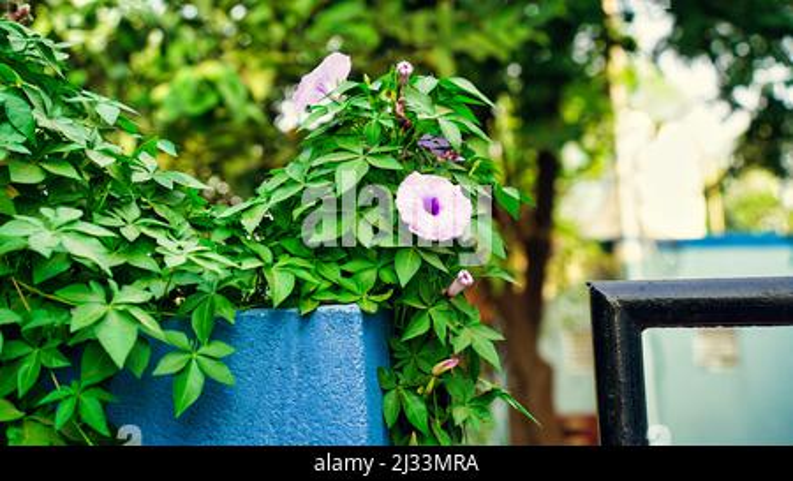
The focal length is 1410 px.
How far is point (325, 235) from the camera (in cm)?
152.0
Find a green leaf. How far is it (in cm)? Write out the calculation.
Pixel: (117, 335)
Endpoints: (115, 310), (120, 367)
Span in pixels = sqrt((120 - 115)^2 + (367 - 310)^2) = 57 px
Real span ≈ 5.6 cm
Depth = focal length * real span / span in pixels = 1410 * 5.6 / 57 = 138.5 cm
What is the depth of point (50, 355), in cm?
143.8
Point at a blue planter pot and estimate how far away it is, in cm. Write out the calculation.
Pixel: (275, 386)
Endpoints: (110, 418), (388, 358)
Span in pixels = sqrt((388 - 110)^2 + (418 - 358)^2) = 284 px
Real span ≈ 30.3 cm
Depth = focal length * real span / span in pixels = 1410 * 30.3 / 284 = 150.4 cm
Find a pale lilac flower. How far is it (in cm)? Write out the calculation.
Pixel: (432, 207)
Endpoints: (399, 187), (466, 228)
Span in pixels = sqrt((466 - 399)^2 + (228 - 187)^2) = 79 px
Real span ≈ 8.4 cm
Depth = focal length * real span / span in pixels = 1410 * 8.4 / 79 = 149.9 cm
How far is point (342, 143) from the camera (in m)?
1.548
